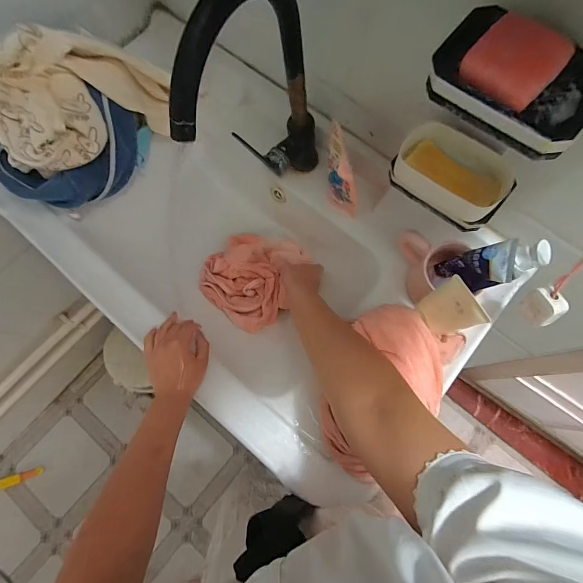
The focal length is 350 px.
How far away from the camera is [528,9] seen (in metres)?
0.39

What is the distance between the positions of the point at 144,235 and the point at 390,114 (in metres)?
0.47

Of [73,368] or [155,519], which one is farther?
[73,368]

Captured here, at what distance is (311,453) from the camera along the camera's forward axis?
1.509ft

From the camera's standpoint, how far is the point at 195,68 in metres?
0.29

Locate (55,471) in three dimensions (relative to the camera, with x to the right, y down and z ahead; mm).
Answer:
(-768, 586, 1127)

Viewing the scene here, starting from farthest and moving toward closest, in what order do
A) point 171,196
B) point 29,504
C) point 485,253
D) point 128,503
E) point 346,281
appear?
point 29,504 > point 171,196 > point 346,281 > point 485,253 > point 128,503

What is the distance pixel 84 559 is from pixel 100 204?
0.50m

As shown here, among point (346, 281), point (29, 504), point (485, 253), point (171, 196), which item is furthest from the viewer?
point (29, 504)

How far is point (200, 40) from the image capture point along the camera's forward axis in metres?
0.28

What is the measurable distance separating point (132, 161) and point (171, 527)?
3.475 feet

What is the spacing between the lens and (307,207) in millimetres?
612

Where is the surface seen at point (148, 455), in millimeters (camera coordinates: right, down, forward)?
(-158, 182, 383)

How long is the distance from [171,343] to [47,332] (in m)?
0.69

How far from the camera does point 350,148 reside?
21.87 inches

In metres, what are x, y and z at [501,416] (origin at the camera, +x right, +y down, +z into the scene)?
(0.685, 0.409, 1.141)

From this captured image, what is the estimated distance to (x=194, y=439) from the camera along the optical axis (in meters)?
1.17

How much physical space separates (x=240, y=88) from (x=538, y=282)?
56.0 cm

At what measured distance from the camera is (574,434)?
105.5 cm

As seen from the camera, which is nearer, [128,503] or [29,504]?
[128,503]

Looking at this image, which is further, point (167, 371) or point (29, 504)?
point (29, 504)

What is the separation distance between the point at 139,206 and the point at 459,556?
25.59 inches

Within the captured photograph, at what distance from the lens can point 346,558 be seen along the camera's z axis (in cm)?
23.1
